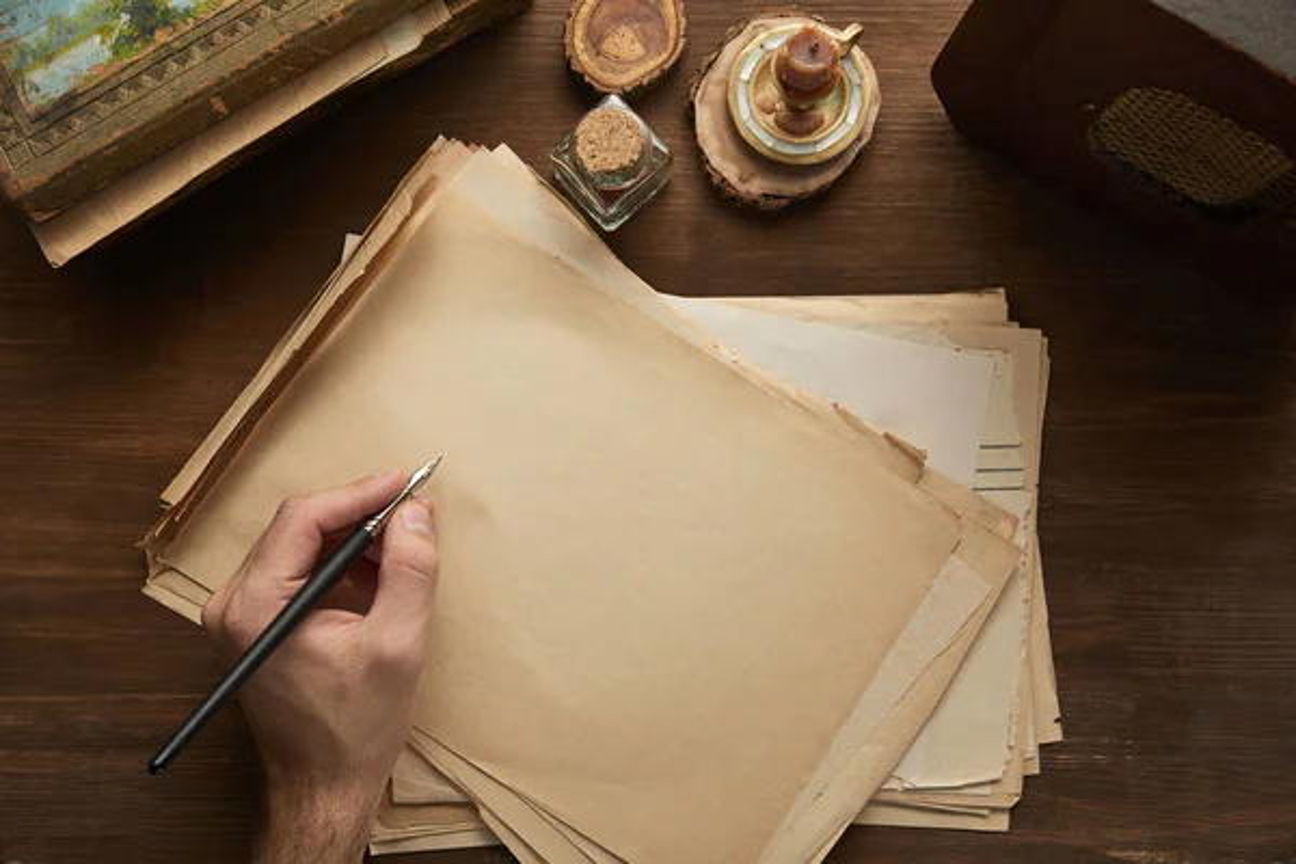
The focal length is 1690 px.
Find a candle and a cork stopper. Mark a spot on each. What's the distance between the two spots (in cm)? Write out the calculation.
Candle: at (806, 68), depth ≈ 69.1 cm
Cork stopper: at (610, 145), depth ≈ 69.6 cm
Gap in the image plane ≈ 8.6 cm
Depth gap = 69.6 - 69.1 = 0.5 cm
Straight-line distance = sqrt(gap in the image plane^2 + depth gap^2) = sqrt(8.6^2 + 0.5^2) = 8.6 cm
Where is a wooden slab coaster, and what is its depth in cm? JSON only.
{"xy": [739, 152], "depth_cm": 72.8}
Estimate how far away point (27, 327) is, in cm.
73.3
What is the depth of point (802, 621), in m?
0.72
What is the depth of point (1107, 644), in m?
0.74
